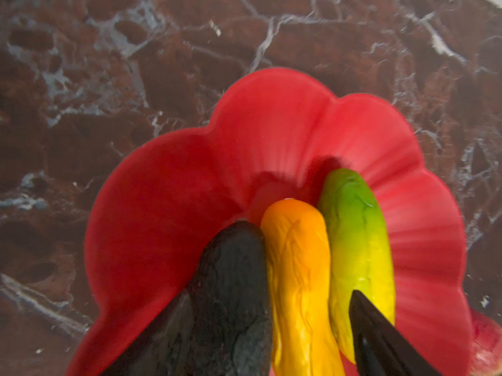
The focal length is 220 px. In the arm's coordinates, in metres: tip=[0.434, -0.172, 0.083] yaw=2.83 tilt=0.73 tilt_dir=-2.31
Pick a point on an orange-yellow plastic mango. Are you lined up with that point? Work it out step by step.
Orange-yellow plastic mango: at (305, 354)
Where the gripper would land, going straight down: (251, 289)
Offset right in the image ≈ 0.034 m
Offset up in the image ≈ -0.037 m
Image right, in the arm's axes = (cos(yaw), sin(yaw)) = (cos(2.83), sin(2.83)) = (-0.952, 0.307)
Image up, in the arm's axes = (-sin(yaw), cos(yaw)) = (-0.307, -0.952)
Move = offset right × image right + offset up × image up = 0.034 × (-0.952, 0.307) + (-0.037) × (-0.307, -0.952) = (-0.021, 0.046) m
Target = tip + move = (0.434, -0.172) + (-0.021, 0.046) = (0.413, -0.126) m
Distance to move = √((-0.021)² + 0.046²) = 0.051 m
Lined up (within 0.02 m)? 0.051 ≥ 0.02, so no
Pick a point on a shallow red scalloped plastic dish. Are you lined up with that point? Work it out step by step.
Shallow red scalloped plastic dish: at (203, 176)
Where the gripper would land, going straight down: (251, 289)
Offset right in the image ≈ -0.026 m
Offset up in the image ≈ 0.057 m
Image right, in the arm's axes = (cos(yaw), sin(yaw)) = (cos(2.83), sin(2.83)) = (-0.952, 0.307)
Image up, in the arm's axes = (-sin(yaw), cos(yaw)) = (-0.307, -0.952)
Move = offset right × image right + offset up × image up = -0.026 × (-0.952, 0.307) + 0.057 × (-0.307, -0.952) = (0.007, -0.062) m
Target = tip + move = (0.434, -0.172) + (0.007, -0.062) = (0.441, -0.234) m
Distance to move = √(0.007² + (-0.062)²) = 0.062 m
Lined up (within 0.02 m)? 0.062 ≥ 0.02, so no
